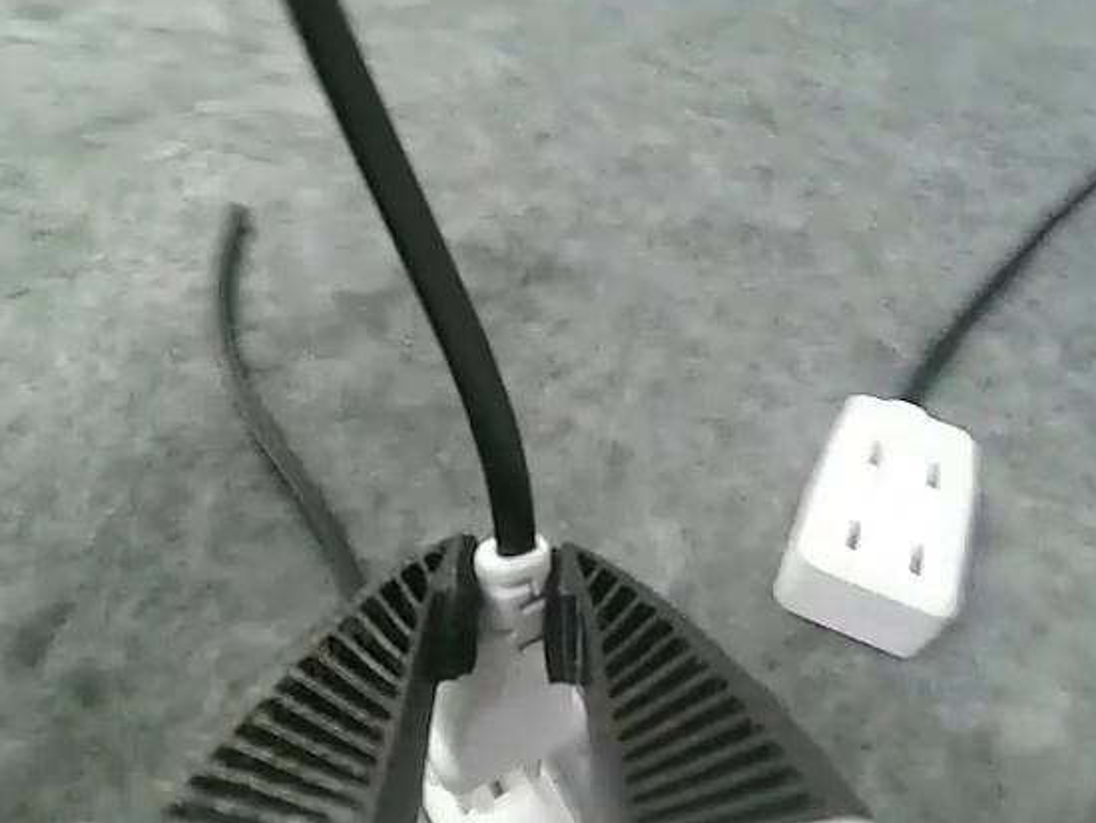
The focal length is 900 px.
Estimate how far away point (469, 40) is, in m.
0.286
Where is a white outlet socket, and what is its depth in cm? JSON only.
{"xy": [881, 521], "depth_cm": 17.0}
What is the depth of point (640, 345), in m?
0.219
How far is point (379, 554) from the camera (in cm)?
18.6
